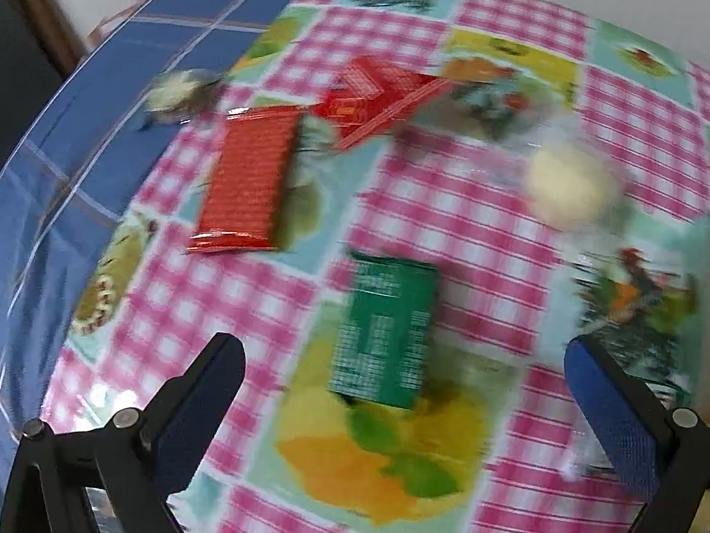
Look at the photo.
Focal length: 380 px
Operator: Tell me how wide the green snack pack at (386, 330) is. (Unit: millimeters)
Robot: My estimate is 41 mm.
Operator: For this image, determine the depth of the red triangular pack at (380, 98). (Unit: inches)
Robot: The depth is 8.3 in.
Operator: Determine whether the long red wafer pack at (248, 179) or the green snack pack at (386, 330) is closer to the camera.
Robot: Looks like the green snack pack.
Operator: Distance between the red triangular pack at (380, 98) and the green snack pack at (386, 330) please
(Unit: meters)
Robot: My estimate is 0.127 m.
